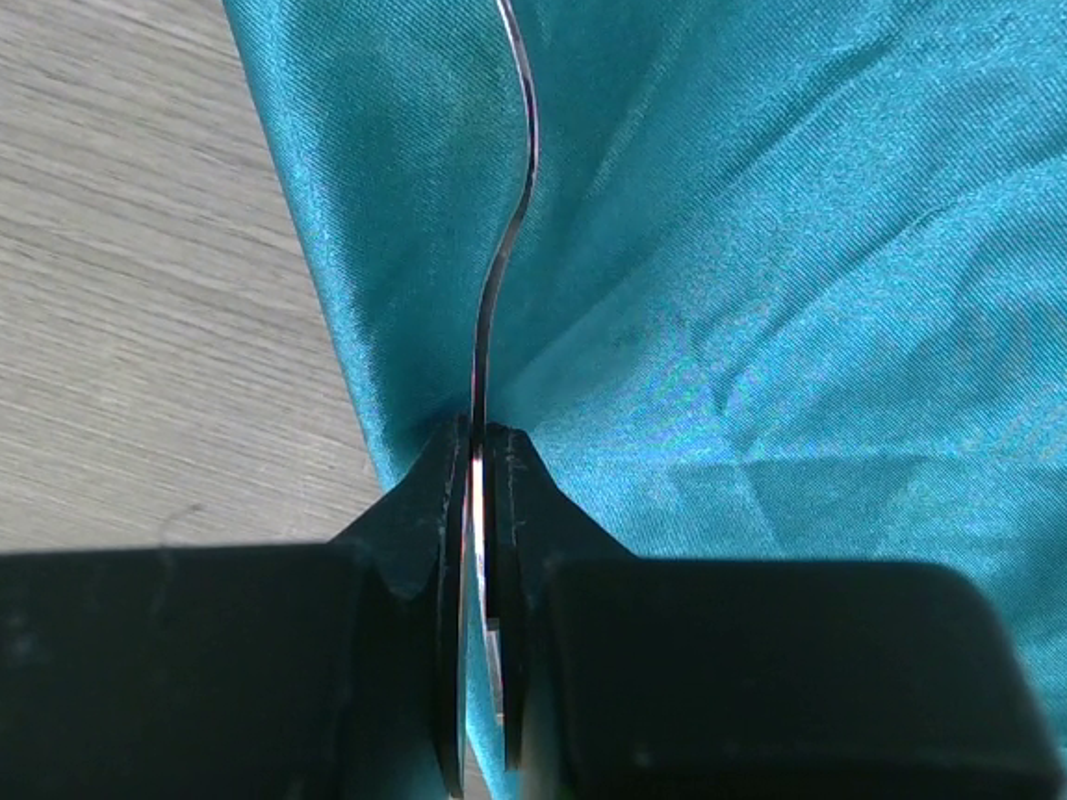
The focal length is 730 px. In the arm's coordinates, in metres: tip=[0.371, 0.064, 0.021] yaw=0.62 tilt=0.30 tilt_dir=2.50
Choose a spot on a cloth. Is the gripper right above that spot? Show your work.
Cloth: pixel (791, 331)
Going straight down, the gripper lands at: (486, 441)
Gap right in the picture ≈ 0.056 m
Gap up in the picture ≈ 0.027 m
Picture right, in the arm's axes = (cos(yaw), sin(yaw)) = (cos(0.62), sin(0.62)) = (0.814, 0.581)
Picture up, in the arm's axes = (-sin(yaw), cos(yaw)) = (-0.581, 0.814)
Move = gap right * picture right + gap up * picture up = 0.056 * (0.814, 0.581) + 0.027 * (-0.581, 0.814) = (0.030, 0.055) m
Goal = tip + move = (0.371, 0.064) + (0.030, 0.055) = (0.401, 0.119) m
Length of the move = sqrt(0.030^2 + 0.055^2) = 0.063 m
Lined up (within 0.02 m)? 0.063 >= 0.02, so no
